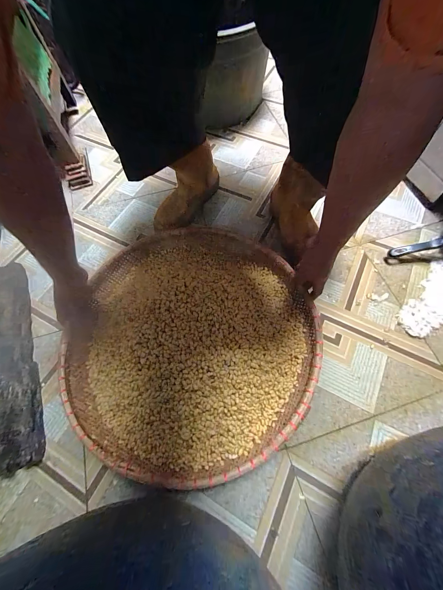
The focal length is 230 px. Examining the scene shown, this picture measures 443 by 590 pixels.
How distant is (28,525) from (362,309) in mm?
824

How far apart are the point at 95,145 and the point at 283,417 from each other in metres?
1.079

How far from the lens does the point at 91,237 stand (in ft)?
2.349

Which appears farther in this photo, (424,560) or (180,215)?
(180,215)

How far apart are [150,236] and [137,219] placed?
0.106 metres

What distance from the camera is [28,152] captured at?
326 mm

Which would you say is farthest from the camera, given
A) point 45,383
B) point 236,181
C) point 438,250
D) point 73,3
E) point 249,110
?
point 249,110

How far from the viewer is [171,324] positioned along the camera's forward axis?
1.421 ft

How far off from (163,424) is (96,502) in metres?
0.204

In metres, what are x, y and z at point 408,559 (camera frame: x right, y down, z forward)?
(0.163, 0.230, 0.202)

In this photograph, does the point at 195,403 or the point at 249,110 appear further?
the point at 249,110

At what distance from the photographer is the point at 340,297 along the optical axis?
2.004 ft

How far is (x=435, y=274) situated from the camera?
24.25 inches

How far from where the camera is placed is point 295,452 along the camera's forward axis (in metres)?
0.472

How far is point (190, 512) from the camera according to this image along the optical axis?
0.427m

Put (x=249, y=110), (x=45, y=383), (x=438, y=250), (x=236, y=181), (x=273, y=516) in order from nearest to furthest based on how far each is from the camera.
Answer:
1. (x=273, y=516)
2. (x=45, y=383)
3. (x=438, y=250)
4. (x=236, y=181)
5. (x=249, y=110)

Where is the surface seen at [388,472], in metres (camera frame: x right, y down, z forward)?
(0.212, 0.226, 0.295)

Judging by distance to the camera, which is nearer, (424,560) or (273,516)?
(424,560)

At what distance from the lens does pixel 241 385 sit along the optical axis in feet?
1.415

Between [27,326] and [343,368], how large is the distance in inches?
30.42

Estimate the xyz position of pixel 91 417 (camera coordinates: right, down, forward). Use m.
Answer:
(-0.260, 0.245, 0.465)

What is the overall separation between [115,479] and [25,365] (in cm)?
31.5

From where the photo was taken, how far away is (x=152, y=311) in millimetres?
430
